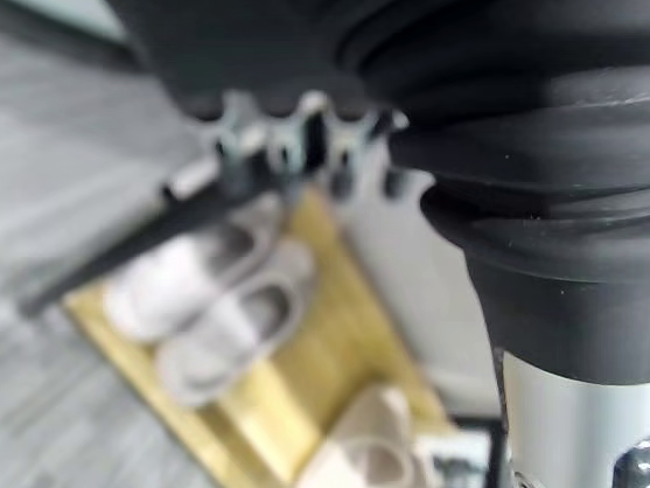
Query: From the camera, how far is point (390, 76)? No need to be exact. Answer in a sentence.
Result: The depth is 72 millimetres.
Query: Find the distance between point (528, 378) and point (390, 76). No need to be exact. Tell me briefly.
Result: Roughly 81 millimetres.
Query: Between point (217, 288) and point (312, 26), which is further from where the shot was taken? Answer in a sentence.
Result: Point (217, 288) is more distant.
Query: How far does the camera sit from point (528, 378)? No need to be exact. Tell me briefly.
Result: 92 millimetres.
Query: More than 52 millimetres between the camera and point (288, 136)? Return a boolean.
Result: true
